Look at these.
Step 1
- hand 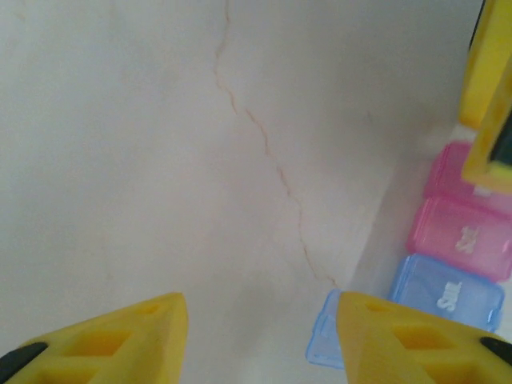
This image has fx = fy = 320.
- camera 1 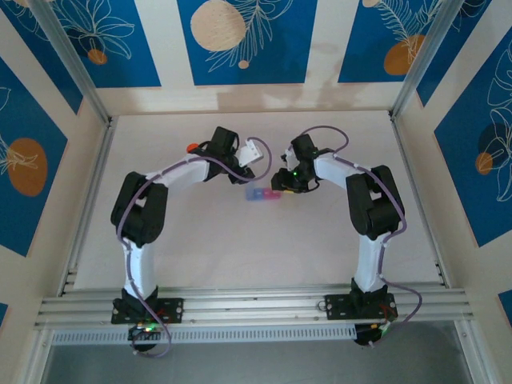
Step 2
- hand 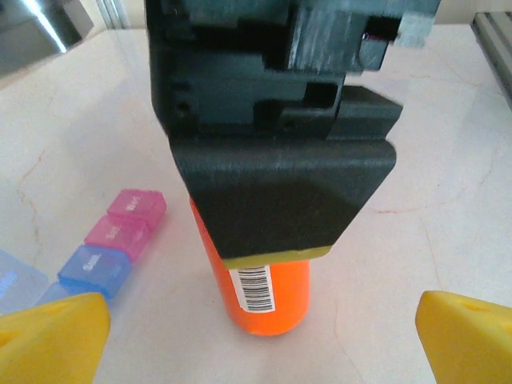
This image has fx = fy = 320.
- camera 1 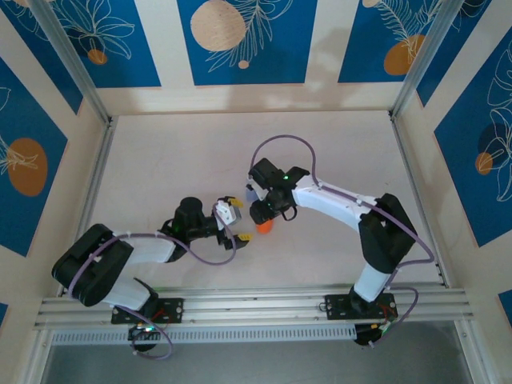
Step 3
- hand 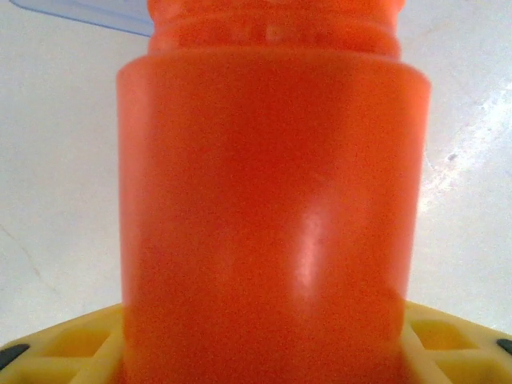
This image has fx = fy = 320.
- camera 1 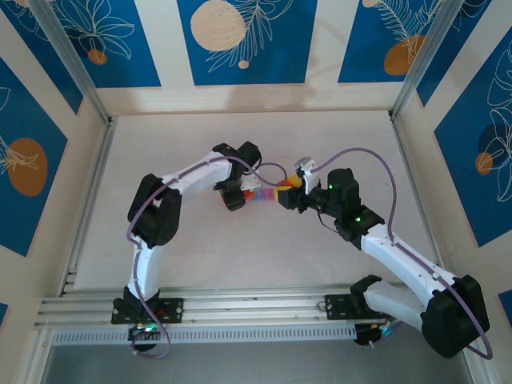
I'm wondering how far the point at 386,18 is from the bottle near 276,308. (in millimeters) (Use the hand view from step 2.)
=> 126
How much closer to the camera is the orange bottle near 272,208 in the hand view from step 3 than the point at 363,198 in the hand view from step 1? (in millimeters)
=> 121
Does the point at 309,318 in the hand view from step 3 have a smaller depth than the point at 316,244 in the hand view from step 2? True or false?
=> true
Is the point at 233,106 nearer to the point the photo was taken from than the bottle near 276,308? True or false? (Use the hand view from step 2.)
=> true
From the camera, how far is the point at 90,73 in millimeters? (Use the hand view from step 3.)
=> 116
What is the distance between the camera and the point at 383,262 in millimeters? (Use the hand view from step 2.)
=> 211
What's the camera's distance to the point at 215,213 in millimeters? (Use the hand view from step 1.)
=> 182
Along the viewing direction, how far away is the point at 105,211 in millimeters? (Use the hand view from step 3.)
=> 147
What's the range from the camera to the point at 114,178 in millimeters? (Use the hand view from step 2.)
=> 306
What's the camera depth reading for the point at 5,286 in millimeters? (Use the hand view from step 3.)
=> 189
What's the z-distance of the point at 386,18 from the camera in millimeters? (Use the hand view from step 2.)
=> 61
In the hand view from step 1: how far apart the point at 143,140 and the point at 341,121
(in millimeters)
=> 123
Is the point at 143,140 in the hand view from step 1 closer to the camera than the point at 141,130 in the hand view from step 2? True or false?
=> true
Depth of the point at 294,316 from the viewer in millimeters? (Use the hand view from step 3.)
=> 52
